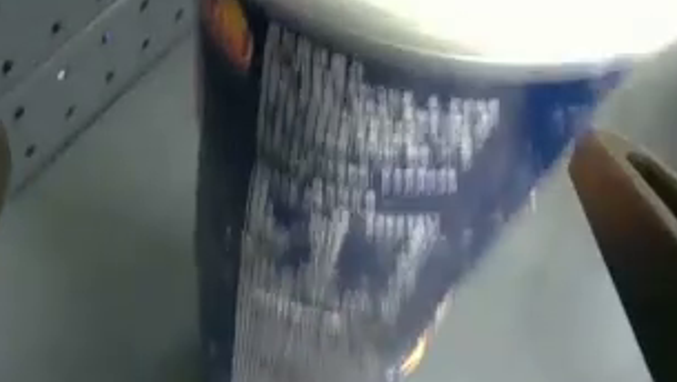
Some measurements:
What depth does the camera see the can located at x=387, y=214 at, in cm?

Around 11.3 centimeters.

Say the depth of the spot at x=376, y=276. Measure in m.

I'd say 0.128 meters.

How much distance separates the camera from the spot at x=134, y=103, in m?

Its depth is about 0.311 meters.

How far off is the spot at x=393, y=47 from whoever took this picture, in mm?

It's about 87 millimeters away.

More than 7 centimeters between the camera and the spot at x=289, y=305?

yes

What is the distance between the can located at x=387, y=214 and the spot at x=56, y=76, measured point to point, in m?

Somewhere around 0.196 meters.

